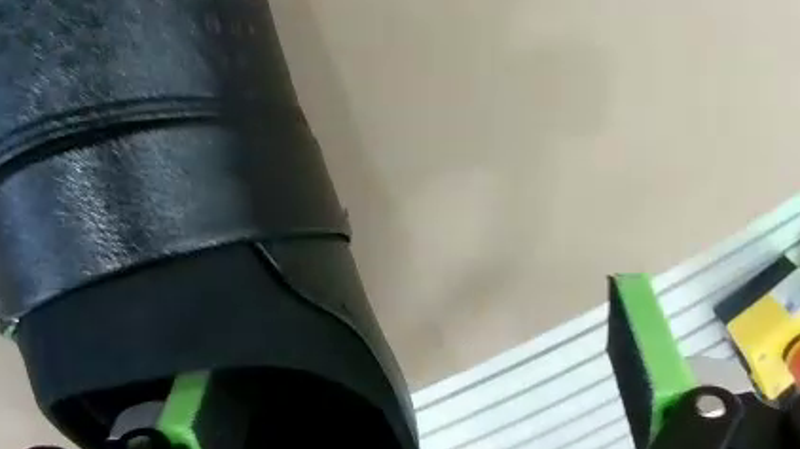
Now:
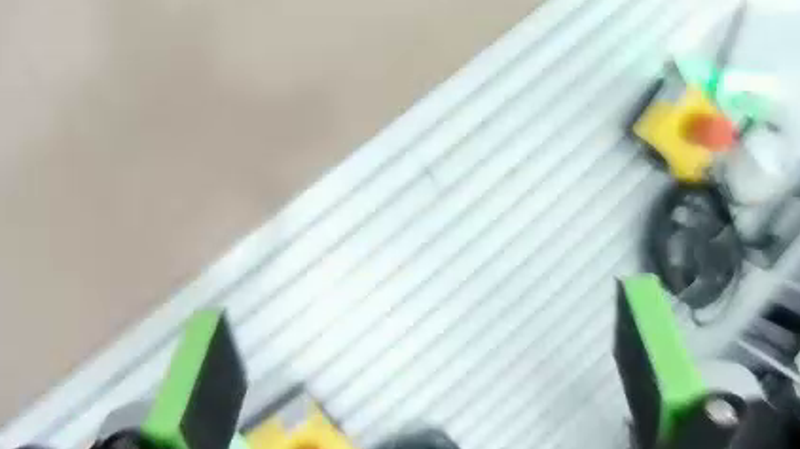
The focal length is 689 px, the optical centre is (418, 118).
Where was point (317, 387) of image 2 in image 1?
out of view
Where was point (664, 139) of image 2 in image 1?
[759, 351]
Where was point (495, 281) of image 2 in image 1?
[481, 446]
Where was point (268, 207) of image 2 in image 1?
out of view
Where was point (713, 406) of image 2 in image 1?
on the gripper
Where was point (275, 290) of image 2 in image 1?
hidden
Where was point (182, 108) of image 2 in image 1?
out of view
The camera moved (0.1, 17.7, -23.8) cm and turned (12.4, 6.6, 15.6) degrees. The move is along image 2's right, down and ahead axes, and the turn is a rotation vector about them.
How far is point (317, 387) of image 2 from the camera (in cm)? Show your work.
Same point in image 1: out of view, so can't triangulate
Estimated depth ~ 61.2 cm
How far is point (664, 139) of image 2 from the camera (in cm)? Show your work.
Same point in image 1: (759, 351)
Lens distortion: too large to triangulate
Estimated depth ~ 66.7 cm
